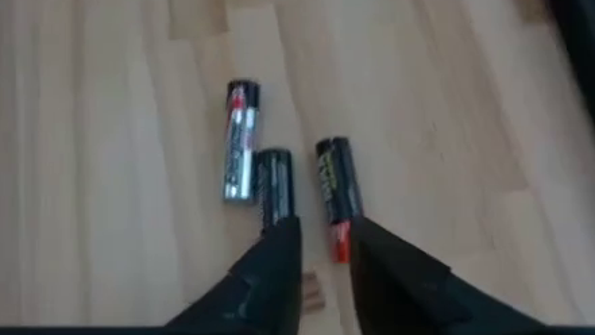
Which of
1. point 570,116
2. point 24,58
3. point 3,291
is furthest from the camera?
point 570,116

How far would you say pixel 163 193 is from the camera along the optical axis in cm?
17.2

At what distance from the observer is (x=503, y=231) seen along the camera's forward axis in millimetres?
185

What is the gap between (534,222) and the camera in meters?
0.187

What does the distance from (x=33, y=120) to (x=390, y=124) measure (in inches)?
5.89

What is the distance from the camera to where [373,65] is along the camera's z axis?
197 millimetres

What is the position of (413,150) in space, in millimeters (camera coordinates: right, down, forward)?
(49, -7, 189)

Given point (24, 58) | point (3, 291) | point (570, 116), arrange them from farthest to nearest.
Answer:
point (570, 116)
point (24, 58)
point (3, 291)

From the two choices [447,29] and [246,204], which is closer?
[246,204]

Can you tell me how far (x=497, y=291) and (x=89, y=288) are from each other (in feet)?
0.518

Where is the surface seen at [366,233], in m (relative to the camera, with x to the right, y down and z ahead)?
(0.015, 0.014, 0.094)

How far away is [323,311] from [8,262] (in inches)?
4.72

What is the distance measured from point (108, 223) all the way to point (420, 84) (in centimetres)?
14.4

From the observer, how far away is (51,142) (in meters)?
0.172

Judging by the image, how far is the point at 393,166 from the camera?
0.186m

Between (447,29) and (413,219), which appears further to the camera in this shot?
(447,29)

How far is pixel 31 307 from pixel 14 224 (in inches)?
1.26

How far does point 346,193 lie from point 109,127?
0.327 ft

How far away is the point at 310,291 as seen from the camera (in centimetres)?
16.1

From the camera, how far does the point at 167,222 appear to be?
170 millimetres

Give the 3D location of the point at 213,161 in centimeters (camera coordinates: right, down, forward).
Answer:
(-3.4, -0.2, 17.8)

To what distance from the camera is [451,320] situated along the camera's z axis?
6.0 centimetres
